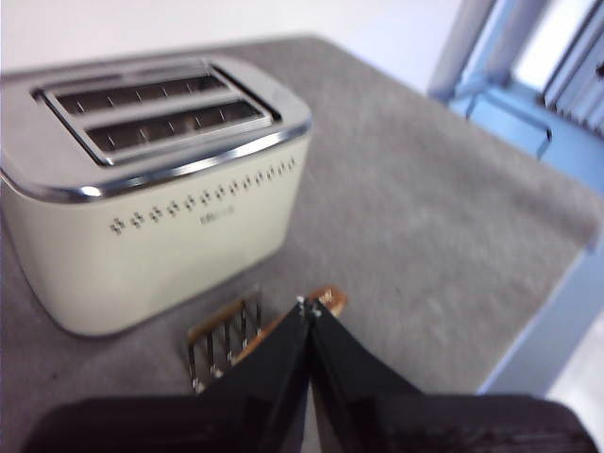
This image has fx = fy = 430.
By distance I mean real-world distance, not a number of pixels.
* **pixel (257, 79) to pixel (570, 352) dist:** 18.2 inches
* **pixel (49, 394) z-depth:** 13.4 inches
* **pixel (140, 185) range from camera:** 10.9 inches
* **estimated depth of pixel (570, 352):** 19.5 inches
